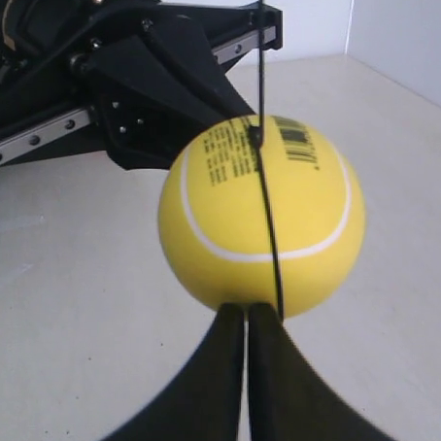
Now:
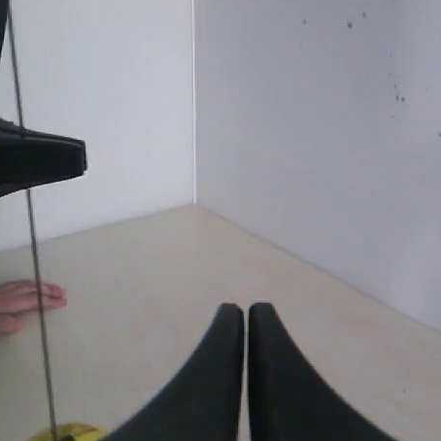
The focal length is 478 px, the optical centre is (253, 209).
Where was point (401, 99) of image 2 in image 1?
out of view
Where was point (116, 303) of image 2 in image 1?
hidden
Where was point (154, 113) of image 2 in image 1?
out of view
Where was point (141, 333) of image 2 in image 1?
hidden
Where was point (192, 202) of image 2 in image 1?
[343, 52]
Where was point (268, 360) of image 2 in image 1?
on the gripper
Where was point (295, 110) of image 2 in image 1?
out of view
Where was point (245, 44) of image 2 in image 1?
out of view
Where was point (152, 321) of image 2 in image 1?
hidden
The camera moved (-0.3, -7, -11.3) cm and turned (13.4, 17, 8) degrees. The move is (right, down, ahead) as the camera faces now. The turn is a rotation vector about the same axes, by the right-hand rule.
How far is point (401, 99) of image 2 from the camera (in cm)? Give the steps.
Same point in image 1: out of view, so can't triangulate
Depth ≈ 69.9 cm
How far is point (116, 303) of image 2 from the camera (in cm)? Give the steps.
Same point in image 1: hidden, so can't triangulate
Depth ≈ 75.0 cm
